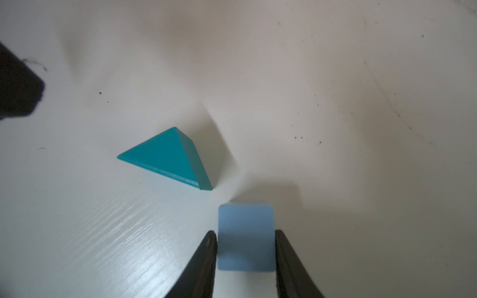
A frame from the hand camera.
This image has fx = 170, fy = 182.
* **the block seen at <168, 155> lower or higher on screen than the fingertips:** higher
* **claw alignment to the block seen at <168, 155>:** 43 millimeters left, 40 millimeters up
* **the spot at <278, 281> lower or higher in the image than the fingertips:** lower
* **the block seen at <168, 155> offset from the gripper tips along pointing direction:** 22 millimeters
